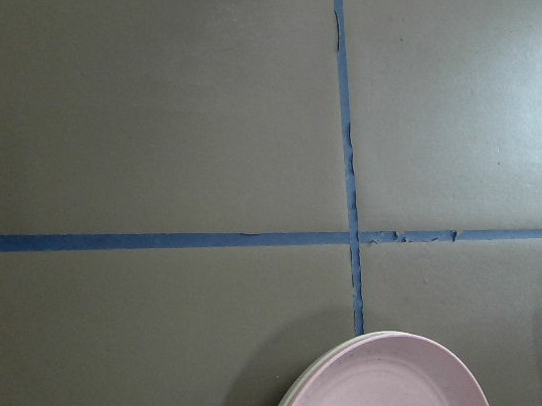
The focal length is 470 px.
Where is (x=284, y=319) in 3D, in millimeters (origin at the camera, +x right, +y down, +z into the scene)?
(10, 88, 353)

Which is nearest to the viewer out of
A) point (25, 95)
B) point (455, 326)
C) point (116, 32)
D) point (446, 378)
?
point (25, 95)

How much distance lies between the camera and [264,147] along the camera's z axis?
0.363 metres

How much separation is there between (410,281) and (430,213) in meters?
0.070

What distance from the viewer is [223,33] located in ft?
1.172

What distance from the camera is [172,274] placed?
31.4 centimetres

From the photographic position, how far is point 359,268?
1.294ft

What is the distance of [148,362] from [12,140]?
0.161m

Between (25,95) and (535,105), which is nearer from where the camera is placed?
(25,95)

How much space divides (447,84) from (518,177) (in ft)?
0.449

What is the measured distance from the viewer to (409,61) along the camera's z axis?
455 mm

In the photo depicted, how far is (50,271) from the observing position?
27.8cm

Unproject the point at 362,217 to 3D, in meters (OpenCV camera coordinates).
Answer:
(0.079, 0.013, 0.403)

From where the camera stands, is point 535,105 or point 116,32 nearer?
point 116,32

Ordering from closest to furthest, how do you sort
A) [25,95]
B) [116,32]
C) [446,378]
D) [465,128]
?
[25,95], [116,32], [446,378], [465,128]

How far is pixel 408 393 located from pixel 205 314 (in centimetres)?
18.6

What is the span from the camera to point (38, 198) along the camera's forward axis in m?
0.280

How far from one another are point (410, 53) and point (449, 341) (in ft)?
0.907

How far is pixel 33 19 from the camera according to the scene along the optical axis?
0.954 ft

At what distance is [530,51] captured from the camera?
56.0 centimetres

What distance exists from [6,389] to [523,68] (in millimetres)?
590

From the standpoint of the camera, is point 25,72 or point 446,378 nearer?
point 25,72

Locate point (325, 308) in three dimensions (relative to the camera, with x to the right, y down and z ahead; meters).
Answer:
(0.043, 0.084, 0.373)
